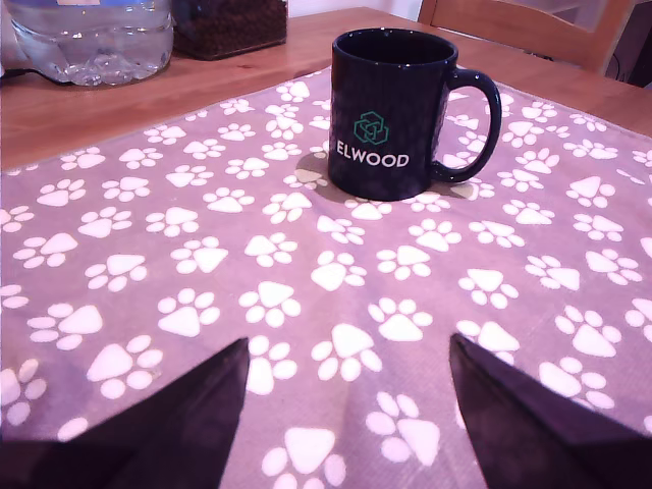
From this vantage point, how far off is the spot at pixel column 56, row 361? 20.9 cm
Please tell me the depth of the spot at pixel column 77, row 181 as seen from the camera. 32.3 cm
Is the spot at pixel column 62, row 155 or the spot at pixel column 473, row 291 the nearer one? The spot at pixel column 473, row 291
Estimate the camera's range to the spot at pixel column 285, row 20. 59.6 cm
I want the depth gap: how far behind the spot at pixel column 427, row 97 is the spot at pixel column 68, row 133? 9.7 cm
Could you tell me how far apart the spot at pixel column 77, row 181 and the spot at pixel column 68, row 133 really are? 8.6 cm
